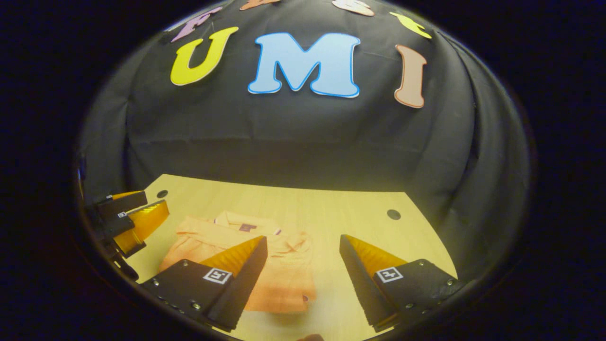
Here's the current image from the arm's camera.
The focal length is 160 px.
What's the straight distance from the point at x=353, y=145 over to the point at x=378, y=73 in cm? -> about 30.2 centimeters
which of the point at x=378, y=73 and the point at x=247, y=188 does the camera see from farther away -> the point at x=247, y=188
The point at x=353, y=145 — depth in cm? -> about 47.3 centimeters
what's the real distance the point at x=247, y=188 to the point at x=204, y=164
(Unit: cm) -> about 22.7 centimeters
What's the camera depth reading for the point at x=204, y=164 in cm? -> about 51.4 centimeters
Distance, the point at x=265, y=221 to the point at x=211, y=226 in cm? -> about 15.3 centimeters
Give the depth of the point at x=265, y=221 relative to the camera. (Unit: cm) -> about 37.1 centimeters
